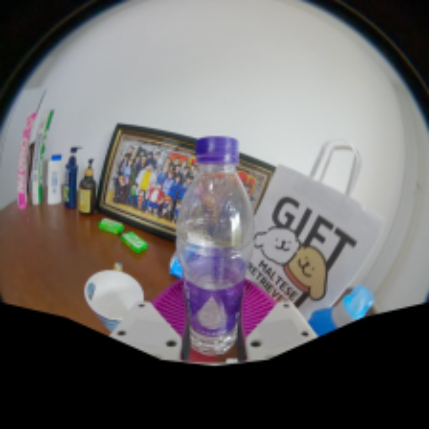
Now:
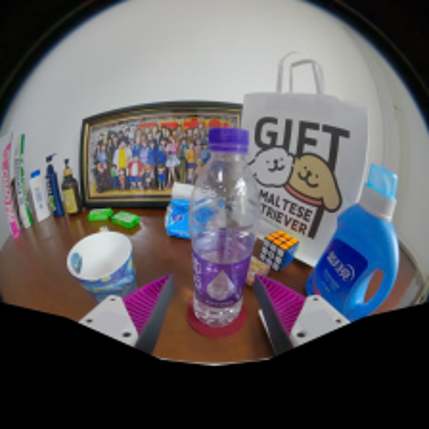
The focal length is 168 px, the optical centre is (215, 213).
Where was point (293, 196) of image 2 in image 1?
[287, 276]
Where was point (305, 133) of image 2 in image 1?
[318, 228]
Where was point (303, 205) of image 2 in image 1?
[292, 287]
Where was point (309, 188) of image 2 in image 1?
[302, 275]
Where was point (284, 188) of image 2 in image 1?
[282, 267]
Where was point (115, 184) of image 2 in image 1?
[132, 202]
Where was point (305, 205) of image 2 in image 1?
[294, 287]
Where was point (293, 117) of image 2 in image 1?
[314, 209]
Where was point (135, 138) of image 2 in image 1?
[162, 165]
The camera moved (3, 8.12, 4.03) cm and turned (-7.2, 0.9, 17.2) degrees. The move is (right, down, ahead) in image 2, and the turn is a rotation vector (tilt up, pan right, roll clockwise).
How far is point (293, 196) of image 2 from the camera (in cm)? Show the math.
Match in image 1: (287, 276)
Lens distortion: too large to triangulate
Estimated depth ≈ 30.7 cm
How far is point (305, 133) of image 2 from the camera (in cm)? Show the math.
Match in image 1: (318, 228)
Lens distortion: too large to triangulate
Estimated depth ≈ 25.2 cm
